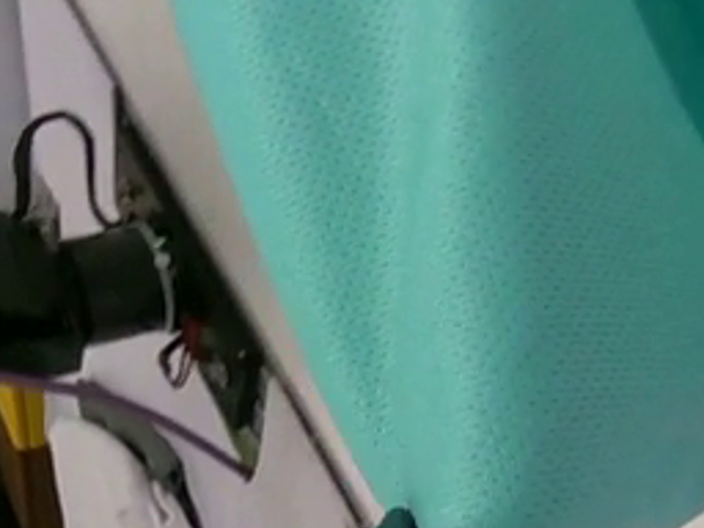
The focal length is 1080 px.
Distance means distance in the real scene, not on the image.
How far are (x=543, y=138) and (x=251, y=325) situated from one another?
45.4 cm

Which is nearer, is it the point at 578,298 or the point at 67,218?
the point at 578,298

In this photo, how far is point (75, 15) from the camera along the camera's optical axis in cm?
73.0

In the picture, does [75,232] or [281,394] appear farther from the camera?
[75,232]

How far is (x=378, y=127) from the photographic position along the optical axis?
13.6 centimetres

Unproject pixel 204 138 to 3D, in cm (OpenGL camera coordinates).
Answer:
(-7.3, 6.2, -57.7)

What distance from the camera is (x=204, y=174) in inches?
23.21

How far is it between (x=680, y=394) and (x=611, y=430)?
0.50 inches

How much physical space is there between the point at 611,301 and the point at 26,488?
5.133m

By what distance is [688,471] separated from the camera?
142 mm

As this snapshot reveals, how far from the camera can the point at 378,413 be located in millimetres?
133

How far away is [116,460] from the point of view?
2.857 feet

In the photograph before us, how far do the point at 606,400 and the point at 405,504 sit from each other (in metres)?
0.028

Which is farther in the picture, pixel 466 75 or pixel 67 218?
pixel 67 218

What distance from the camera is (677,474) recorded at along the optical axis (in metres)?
0.139

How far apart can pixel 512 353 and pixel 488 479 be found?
0.049 feet

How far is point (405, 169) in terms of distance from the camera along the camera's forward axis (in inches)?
5.24

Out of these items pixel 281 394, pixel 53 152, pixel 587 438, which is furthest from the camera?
pixel 53 152

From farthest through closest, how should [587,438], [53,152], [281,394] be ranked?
[53,152] > [281,394] > [587,438]

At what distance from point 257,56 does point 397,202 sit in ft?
0.083

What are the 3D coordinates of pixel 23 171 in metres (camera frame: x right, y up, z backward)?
(-0.175, 0.047, -0.618)

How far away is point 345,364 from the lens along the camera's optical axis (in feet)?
0.442

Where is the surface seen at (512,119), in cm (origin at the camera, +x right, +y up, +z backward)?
(2.0, 1.7, -13.1)
